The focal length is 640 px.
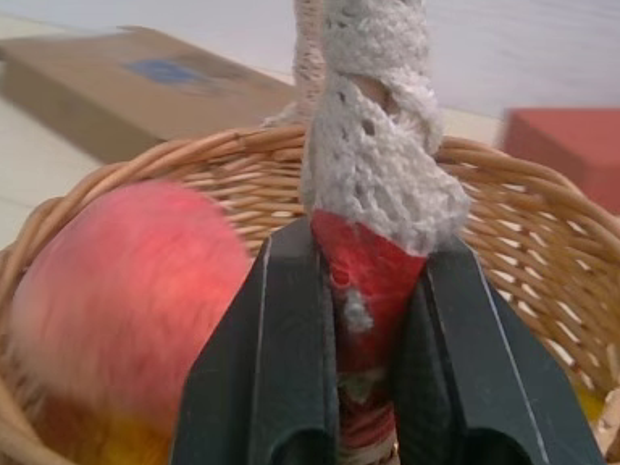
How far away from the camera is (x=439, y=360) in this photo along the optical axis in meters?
0.07

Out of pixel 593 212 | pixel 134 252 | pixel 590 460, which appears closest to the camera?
pixel 590 460

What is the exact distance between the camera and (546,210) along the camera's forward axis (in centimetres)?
23.6

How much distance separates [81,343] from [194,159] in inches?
4.23

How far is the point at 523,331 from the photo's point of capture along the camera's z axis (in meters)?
0.07

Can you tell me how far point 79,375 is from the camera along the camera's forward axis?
0.498 feet

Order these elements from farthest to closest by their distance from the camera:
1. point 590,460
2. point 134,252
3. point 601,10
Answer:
point 601,10
point 134,252
point 590,460

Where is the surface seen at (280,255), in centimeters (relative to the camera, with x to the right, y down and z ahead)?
(-0.3, 0.3, 7.4)

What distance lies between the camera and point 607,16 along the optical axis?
2.153 ft

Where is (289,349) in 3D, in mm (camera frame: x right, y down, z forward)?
(-2, 11, 64)

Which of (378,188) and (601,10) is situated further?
(601,10)

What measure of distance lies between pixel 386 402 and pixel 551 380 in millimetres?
24

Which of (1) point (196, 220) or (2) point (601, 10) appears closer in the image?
(1) point (196, 220)

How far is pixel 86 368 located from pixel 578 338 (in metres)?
0.16

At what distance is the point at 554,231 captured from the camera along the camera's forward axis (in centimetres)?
23.3

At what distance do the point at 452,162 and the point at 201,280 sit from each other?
0.454ft

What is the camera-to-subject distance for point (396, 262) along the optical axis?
73 mm

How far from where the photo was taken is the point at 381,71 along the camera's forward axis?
7.5 centimetres

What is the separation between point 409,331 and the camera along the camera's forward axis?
0.07m

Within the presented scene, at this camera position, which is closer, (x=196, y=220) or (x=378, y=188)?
(x=378, y=188)

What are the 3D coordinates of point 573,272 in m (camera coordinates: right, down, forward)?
(0.094, 0.014, 0.225)

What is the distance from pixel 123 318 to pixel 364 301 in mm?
91
